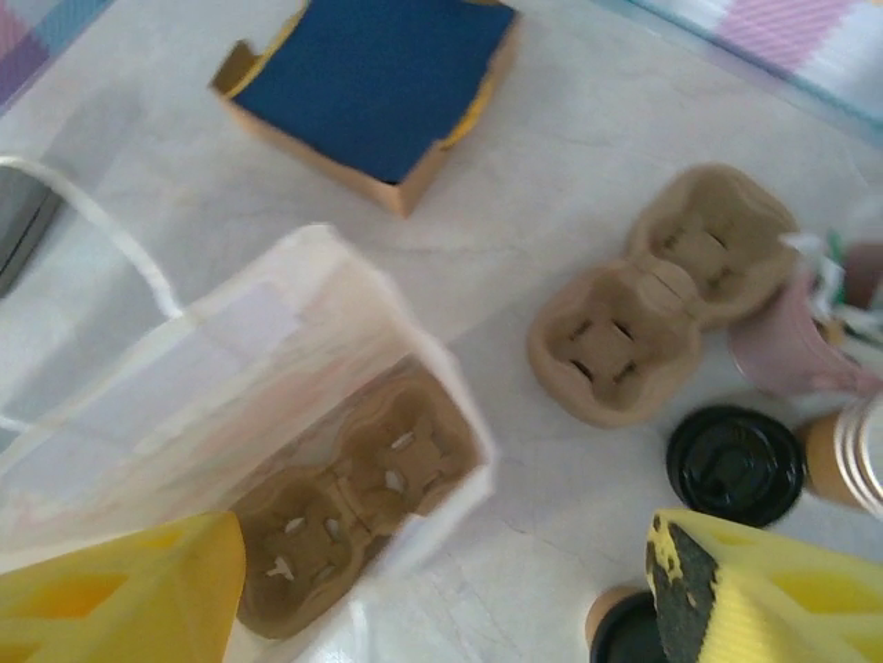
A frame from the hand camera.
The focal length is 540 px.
### Still short of the brown cup carrier at (614,341) after the jaws advance 10 cm straight ahead?
Yes

### How far do I shift left or right to line up with the brown cup carrier at (614,341), in cm?
Right by 13.7 cm

